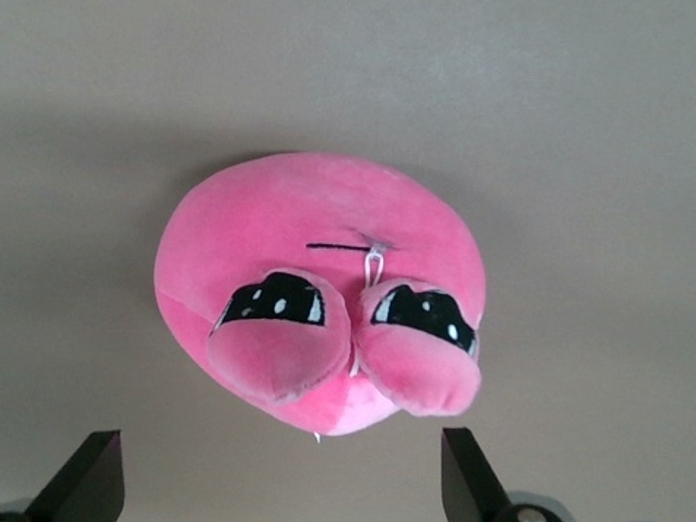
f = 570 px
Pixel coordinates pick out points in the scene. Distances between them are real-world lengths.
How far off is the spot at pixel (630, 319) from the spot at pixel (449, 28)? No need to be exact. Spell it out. Ten inches.
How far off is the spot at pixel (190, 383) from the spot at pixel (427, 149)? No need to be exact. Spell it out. Nine inches.
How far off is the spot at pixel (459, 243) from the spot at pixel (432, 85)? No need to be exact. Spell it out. Five inches.
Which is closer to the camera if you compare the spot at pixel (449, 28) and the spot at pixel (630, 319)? The spot at pixel (449, 28).
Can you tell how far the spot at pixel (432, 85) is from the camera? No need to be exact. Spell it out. Fourteen inches.
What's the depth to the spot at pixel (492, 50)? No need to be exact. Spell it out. Fourteen inches.
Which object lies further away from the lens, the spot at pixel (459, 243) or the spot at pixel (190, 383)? The spot at pixel (190, 383).
